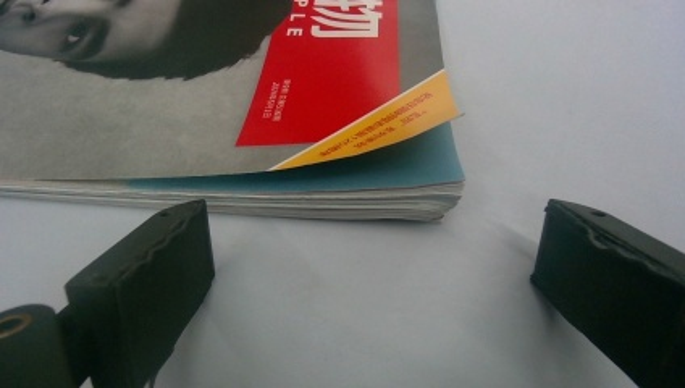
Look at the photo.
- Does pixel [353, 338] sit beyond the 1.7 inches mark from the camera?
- yep
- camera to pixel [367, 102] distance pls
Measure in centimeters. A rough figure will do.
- 11 centimeters
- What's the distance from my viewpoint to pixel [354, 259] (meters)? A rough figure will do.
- 0.10 meters
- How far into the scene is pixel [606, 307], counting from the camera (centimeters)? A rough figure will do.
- 7 centimeters
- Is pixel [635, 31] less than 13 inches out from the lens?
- yep
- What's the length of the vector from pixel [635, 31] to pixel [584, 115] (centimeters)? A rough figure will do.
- 6 centimeters
